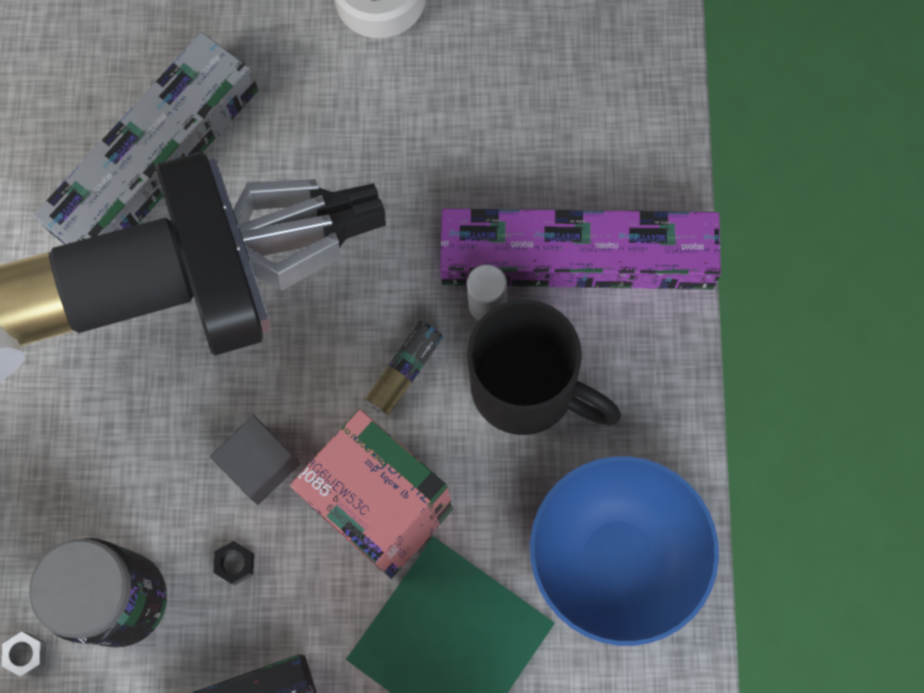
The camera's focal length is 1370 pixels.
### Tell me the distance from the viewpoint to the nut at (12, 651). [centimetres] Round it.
94cm

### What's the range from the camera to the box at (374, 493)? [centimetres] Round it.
85cm

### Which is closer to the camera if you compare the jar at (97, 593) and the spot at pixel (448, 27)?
the jar at (97, 593)

